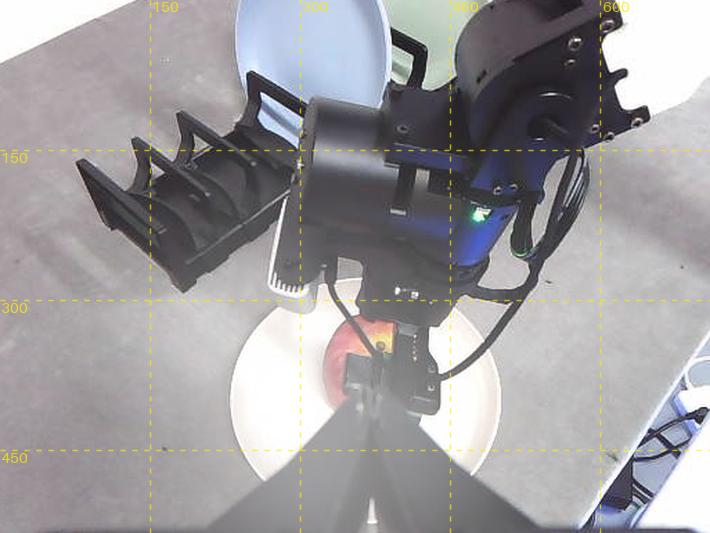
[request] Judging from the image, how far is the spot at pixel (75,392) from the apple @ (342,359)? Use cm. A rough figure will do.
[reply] 22 cm.
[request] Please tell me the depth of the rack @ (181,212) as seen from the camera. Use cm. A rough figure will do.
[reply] 58 cm.
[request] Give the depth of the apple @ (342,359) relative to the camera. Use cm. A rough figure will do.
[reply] 44 cm.
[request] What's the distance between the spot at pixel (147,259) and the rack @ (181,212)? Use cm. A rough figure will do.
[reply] 5 cm.
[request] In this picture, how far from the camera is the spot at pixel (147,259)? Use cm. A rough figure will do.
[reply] 58 cm.
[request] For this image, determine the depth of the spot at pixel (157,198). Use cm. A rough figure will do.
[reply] 59 cm.
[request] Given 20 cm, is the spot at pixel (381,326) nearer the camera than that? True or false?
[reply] False.
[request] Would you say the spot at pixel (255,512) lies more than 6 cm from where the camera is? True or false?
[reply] True.
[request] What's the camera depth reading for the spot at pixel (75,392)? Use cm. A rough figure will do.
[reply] 50 cm.
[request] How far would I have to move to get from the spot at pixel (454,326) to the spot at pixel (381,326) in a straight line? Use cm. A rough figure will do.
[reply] 14 cm.
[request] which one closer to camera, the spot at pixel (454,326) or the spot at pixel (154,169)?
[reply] The spot at pixel (454,326).
